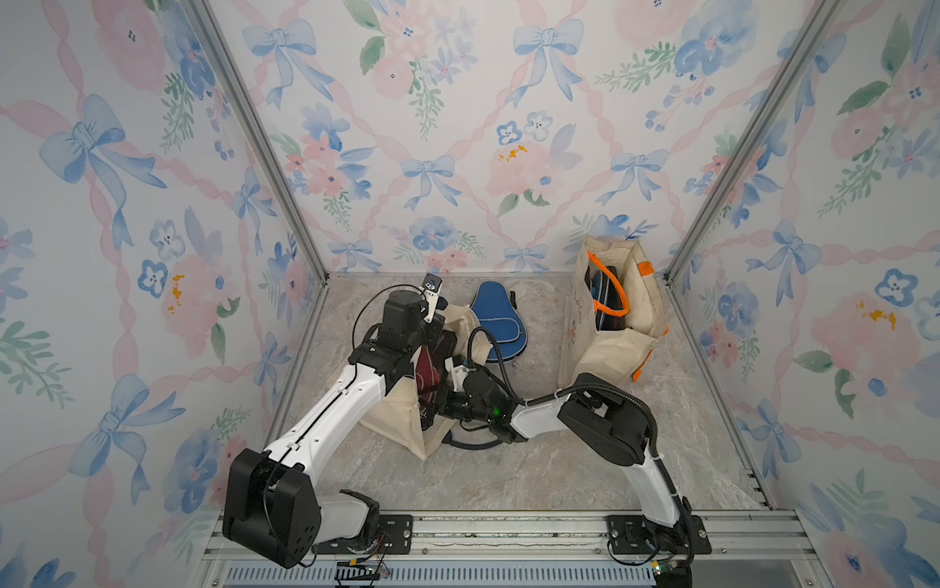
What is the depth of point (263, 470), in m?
0.45
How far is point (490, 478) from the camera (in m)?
0.83
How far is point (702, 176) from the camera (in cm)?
99.3
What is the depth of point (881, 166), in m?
0.62
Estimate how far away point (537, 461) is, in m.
0.85
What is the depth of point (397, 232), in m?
1.14
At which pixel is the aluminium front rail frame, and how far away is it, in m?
(432, 538), 0.765 m
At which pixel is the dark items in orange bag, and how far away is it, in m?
(604, 291), 0.932 m
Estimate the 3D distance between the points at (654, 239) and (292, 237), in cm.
110.9
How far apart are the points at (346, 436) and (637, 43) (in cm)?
93.4
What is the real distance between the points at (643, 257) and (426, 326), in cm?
59.6
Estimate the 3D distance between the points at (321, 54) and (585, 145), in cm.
63.8
